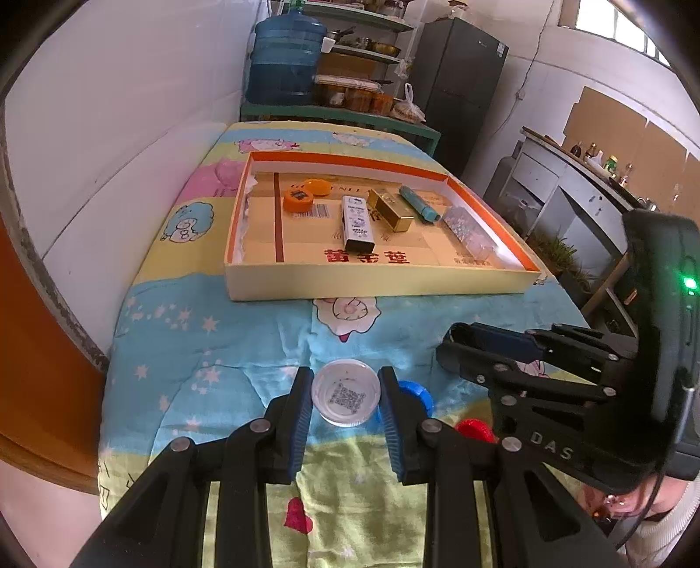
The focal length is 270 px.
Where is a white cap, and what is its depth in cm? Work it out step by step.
Location: (346, 392)
Edge pixels: (346, 358), (346, 427)
Size in the image = 427 − 358 = 69 px
Real size ≈ 3.1 cm
Distance = focal length × real size ÷ size in the image = 270 × 3.1 ÷ 69 = 12.1 cm
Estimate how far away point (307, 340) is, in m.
0.16
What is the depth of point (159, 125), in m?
0.18
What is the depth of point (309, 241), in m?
0.23
